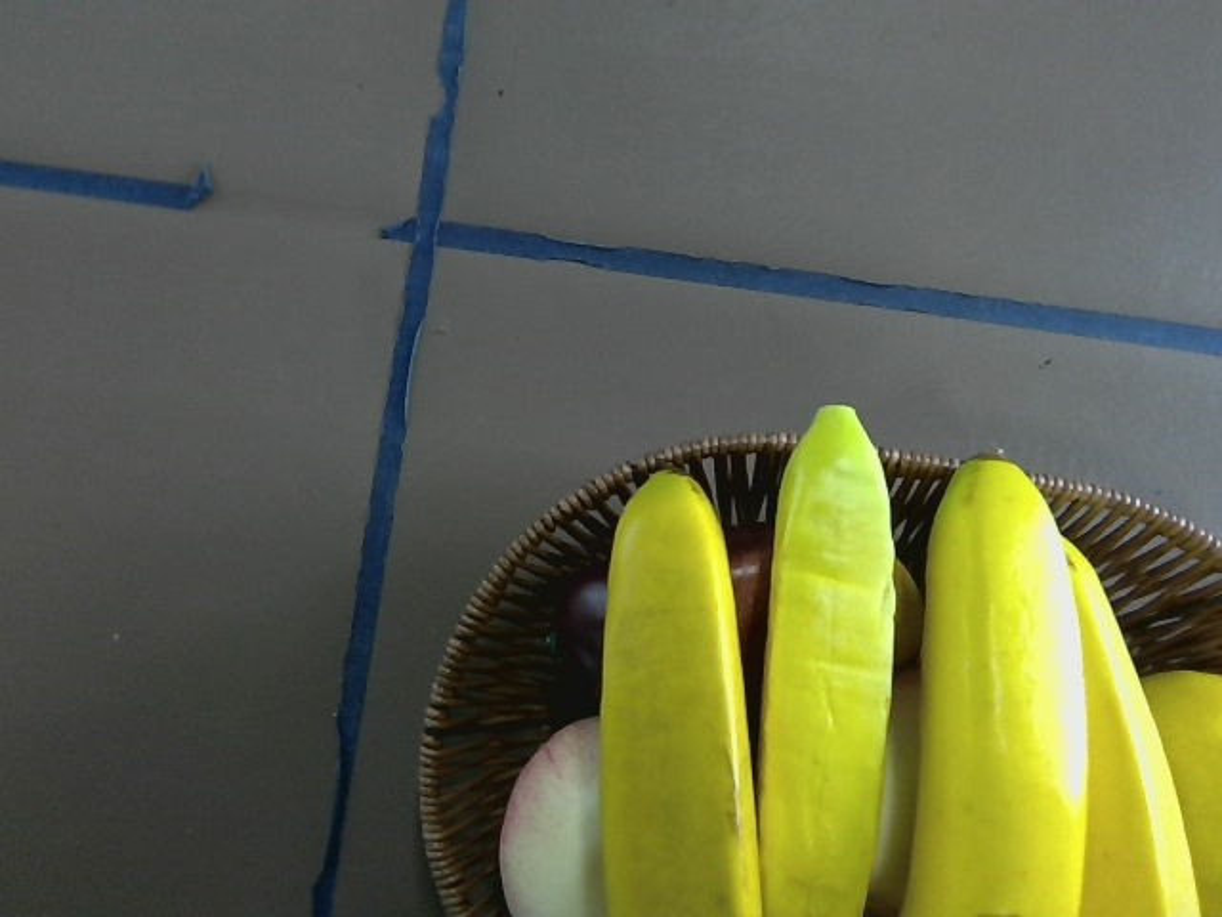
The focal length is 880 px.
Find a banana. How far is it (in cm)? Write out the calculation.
Location: (680, 854)
Edge pixels: (602, 701), (741, 692)
Apparent size = √((741 − 602)² + (701 − 692)²) = 139 px
Physical size ≈ 3.8 cm
Distance from the camera = focal length × physical size / apparent size = 880 × 3.8 / 139 = 24.1 cm
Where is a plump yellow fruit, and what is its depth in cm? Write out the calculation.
Location: (833, 549)
Edge pixels: (766, 658), (890, 665)
Apparent size = √((890 − 766)² + (665 − 658)²) = 124 px
Physical size ≈ 3.3 cm
Distance from the camera = focal length × physical size / apparent size = 880 × 3.3 / 124 = 23.4 cm
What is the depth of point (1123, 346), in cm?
33.5
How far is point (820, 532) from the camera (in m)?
0.249
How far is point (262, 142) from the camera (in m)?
0.342
